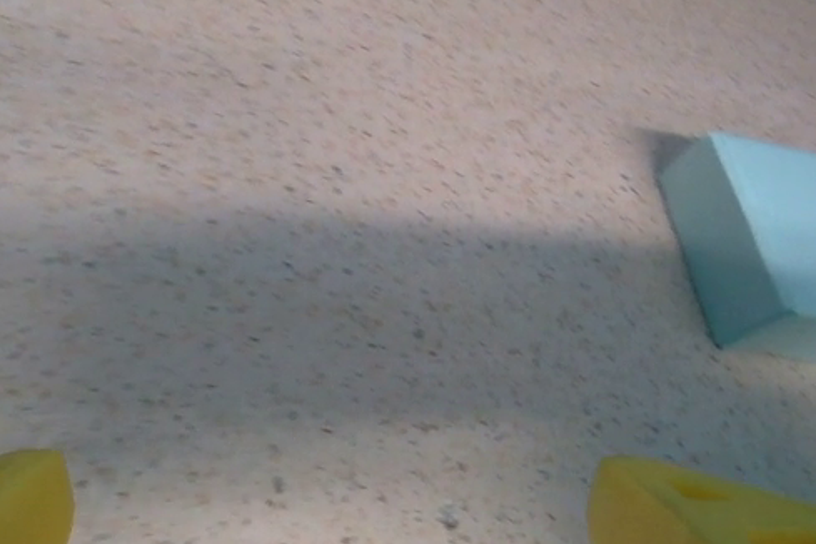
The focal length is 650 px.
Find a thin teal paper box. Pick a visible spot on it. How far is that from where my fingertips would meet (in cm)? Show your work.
Where the fingertips would meet: pixel (329, 488), depth ≈ 9.3 cm
Thin teal paper box: pixel (760, 209), depth ≈ 31.0 cm
Ahead = object depth - fingertip depth = 31.0 - 9.3 = 21.7 cm
Right of the fingertips ≈ 21.0 cm
Down from the fingertips ≈ -5.3 cm
Straight-line distance = √(ahead² + right² + down²) = √(21.7² + 21.0² + (-5.3)²) = 30.7 cm
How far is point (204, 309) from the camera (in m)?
0.247
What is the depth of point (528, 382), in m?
0.273
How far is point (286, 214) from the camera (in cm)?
28.0
